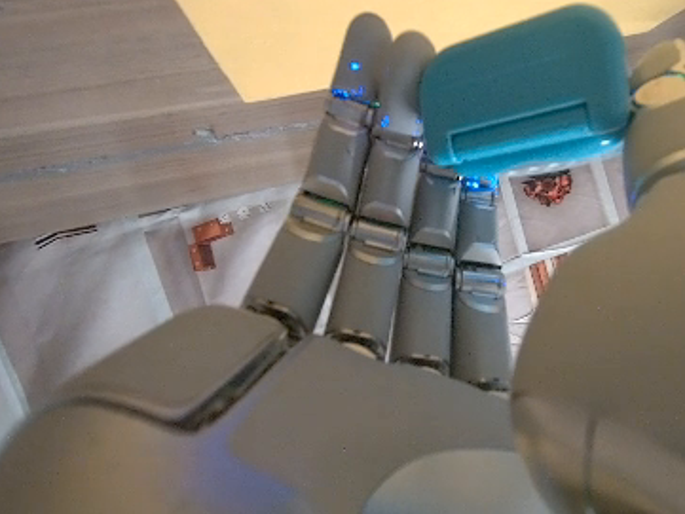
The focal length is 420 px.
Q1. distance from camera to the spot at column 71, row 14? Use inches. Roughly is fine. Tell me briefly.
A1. Its depth is about 7 inches.

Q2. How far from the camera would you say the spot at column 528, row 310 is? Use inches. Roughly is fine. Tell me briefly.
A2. I'd estimate 24 inches.

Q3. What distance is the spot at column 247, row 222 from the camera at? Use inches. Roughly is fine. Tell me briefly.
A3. Approximately 23 inches.

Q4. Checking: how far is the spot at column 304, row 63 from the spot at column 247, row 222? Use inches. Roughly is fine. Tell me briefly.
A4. Straight line: 14 inches.

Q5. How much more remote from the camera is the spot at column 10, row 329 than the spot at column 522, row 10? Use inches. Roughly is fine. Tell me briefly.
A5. I'd say 14 inches.

